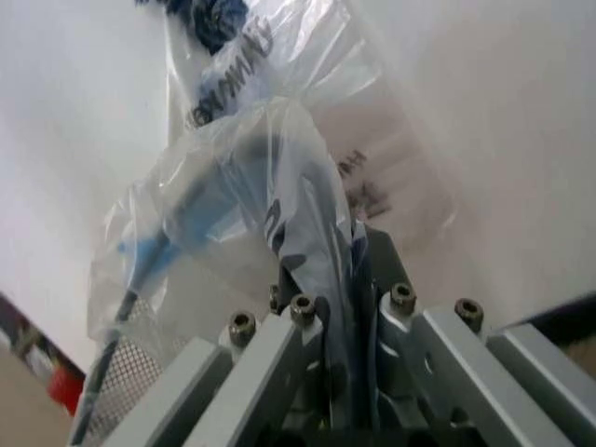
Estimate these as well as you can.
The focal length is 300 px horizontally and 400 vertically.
Please report the distance between the lens and the spot at pixel <530, 265>.
(A) 2.14 meters
(B) 1.20 meters
(C) 0.67 meters
(D) 0.38 meters
Answer: (D) 0.38 meters
I need to know which of the spot at pixel <373, 118> and the spot at pixel <63, 233> is farther from the camera.
(A) the spot at pixel <63, 233>
(B) the spot at pixel <373, 118>
Answer: (A) the spot at pixel <63, 233>
Report the depth value at the spot at pixel <97, 44>.
(A) 0.40 meters
(B) 0.27 meters
(C) 0.87 meters
(D) 0.59 meters
Answer: (A) 0.40 meters
Depth of the spot at pixel <516, 223> from the viewer?
(A) 0.10 meters
(B) 0.36 meters
(C) 0.19 meters
(D) 0.05 meters
Answer: (B) 0.36 meters
Could you estimate how far the spot at pixel <37, 289> is from the camera?
(A) 0.37 meters
(B) 0.69 meters
(C) 2.39 meters
(D) 1.29 meters
Answer: (B) 0.69 meters
Say whether the spot at pixel <343, 161> is located less than 0.2 meters from the camera that shot this.
(A) Yes
(B) No
Answer: (B) No
